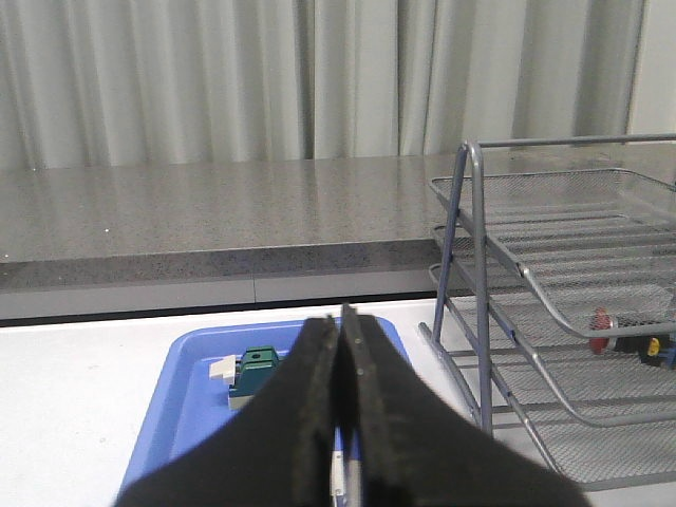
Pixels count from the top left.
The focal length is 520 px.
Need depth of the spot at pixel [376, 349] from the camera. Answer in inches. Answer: 3.9 in.
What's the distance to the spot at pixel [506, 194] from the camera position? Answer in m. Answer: 0.649 m.
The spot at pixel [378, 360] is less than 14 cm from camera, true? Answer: Yes.
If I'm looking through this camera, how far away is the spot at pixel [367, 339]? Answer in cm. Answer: 10.4 cm.
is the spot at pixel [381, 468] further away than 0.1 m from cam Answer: No.
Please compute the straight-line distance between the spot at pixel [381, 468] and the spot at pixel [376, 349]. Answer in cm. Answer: 3.5 cm.
